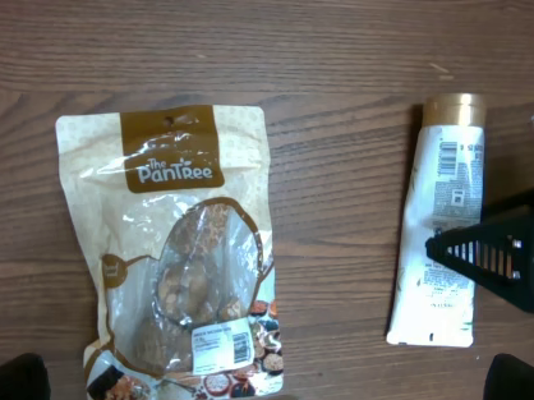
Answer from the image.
Q: Suppose I mirror this picture across its vertical axis. Would the package at pixel (165, 168) then appear on the right or left?
A: Right.
Q: Which half of the photo, left or right, would you crop off to get rid of the gold cap at pixel (457, 107)?
A: Right.
Q: Viewed from the camera, which direction does the gold cap at pixel (457, 107) move if it trades places with the printed white label at pixel (222, 340): right or left?
A: Left.
Q: If this image were projected onto a thin translucent screen, which side of the printed barcode at pixel (446, 146) would the printed white label at pixel (222, 340) seem to be on, left or right, to someone standing behind the screen?
A: Right.
Q: Would it be a mistake to say the printed white label at pixel (222, 340) is bigger than the package at pixel (165, 168)?
A: Yes.
Q: In top-left-origin pixel coordinates, is the y of the printed white label at pixel (222, 340) minus the y of the gold cap at pixel (457, 107) negative or positive?
A: Positive.
